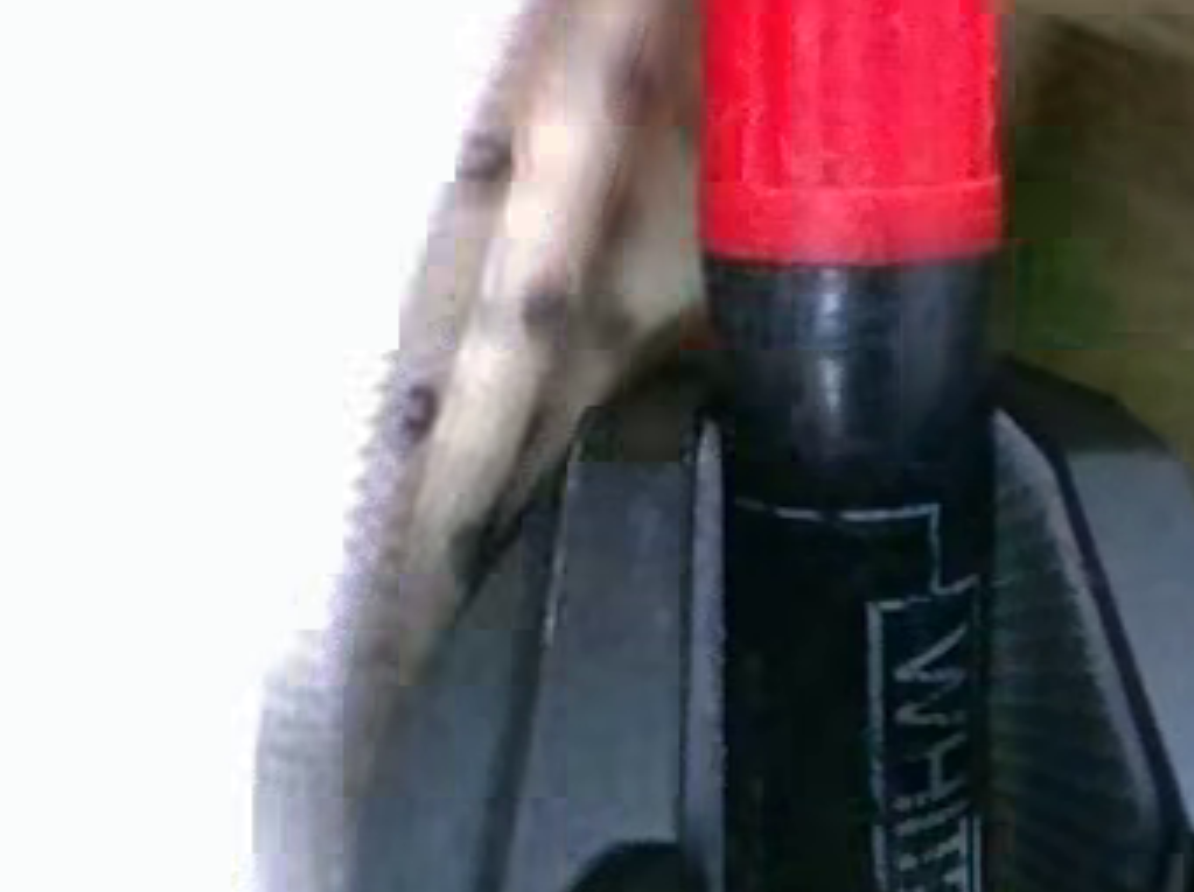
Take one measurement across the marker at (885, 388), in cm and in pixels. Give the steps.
True size ≈ 1.7 cm
Opposite edges: (724, 390), (990, 387)
Size in pixels = √((990 - 724)² + (390 - 387)²) = 266 px
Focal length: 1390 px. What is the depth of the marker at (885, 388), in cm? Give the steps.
Depth = focal length · true size / size in pixels = 1390 · 1.7 / 266 = 8.9 cm
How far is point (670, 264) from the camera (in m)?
0.097
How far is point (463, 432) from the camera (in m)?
0.087
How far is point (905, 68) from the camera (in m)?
0.083
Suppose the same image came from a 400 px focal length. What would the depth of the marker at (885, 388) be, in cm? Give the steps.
Depth = focal length · true size / size in pixels = 400 · 1.7 / 266 = 2.6 cm
